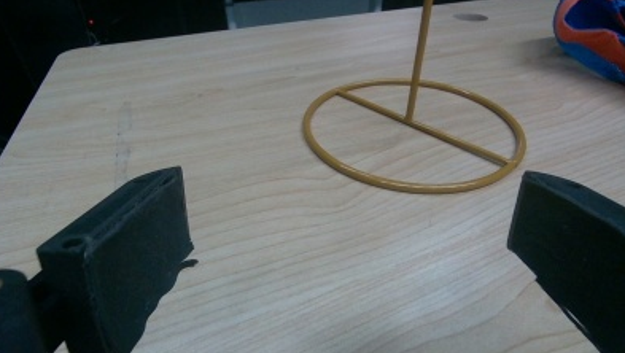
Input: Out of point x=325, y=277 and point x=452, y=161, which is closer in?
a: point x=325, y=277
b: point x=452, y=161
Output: a
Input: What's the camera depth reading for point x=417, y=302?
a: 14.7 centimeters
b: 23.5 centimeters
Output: a
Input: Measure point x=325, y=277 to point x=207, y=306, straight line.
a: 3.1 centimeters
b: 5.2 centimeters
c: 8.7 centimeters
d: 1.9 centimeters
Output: b
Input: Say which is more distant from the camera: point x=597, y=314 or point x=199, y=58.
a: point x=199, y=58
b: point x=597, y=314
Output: a
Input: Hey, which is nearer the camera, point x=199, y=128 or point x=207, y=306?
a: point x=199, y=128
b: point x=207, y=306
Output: b
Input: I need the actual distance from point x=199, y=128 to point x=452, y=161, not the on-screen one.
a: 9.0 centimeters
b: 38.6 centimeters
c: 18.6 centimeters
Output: c
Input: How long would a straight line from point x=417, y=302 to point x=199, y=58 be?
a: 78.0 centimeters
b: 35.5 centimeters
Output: b
